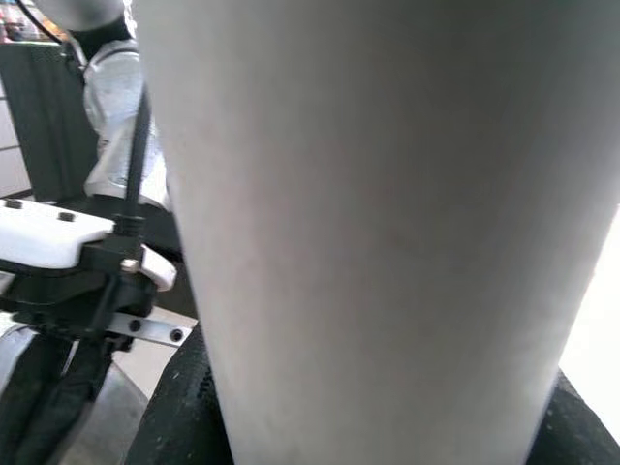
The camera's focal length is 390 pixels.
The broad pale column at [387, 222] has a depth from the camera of 5 cm.
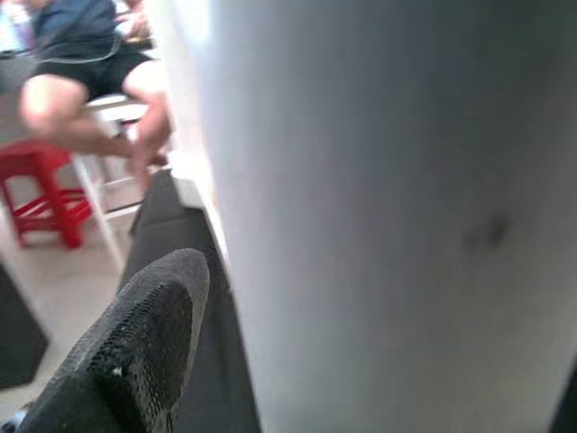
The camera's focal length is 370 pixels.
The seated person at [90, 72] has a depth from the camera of 95 cm.
